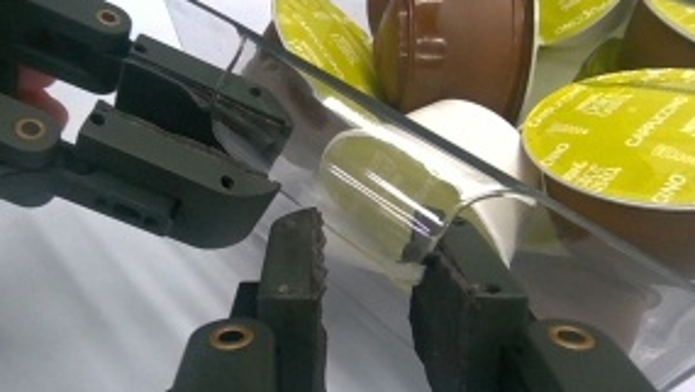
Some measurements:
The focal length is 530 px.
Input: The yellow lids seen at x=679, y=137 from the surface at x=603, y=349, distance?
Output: 5 centimetres
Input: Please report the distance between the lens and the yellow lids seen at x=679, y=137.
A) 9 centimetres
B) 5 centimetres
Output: A
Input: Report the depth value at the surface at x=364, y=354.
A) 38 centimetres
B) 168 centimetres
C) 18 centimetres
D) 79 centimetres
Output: C
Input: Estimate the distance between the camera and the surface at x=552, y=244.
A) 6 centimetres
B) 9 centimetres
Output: B
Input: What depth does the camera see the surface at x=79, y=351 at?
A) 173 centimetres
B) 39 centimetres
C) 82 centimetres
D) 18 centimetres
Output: D
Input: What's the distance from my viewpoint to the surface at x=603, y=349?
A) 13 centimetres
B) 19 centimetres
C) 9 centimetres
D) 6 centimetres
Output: D
